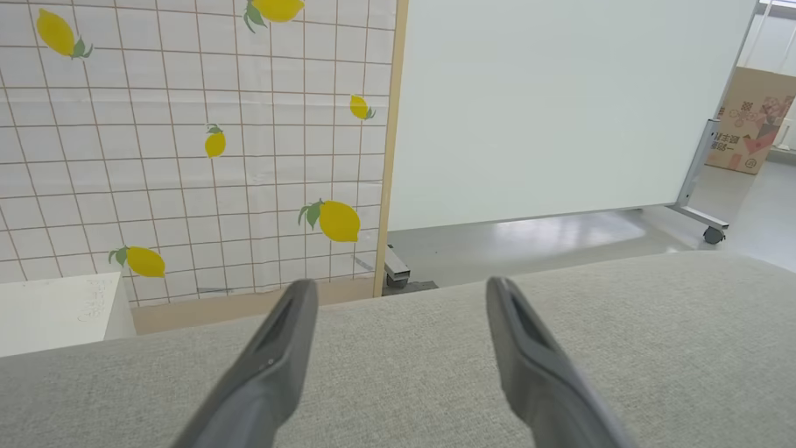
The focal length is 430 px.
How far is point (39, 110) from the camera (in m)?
0.559
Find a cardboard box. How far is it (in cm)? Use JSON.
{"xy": [753, 121], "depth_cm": 211.9}
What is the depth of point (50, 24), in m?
0.520
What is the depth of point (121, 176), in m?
0.637
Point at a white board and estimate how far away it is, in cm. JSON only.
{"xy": [569, 95], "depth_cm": 109.0}
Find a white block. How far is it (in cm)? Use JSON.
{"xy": [26, 318], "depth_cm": 58.3}
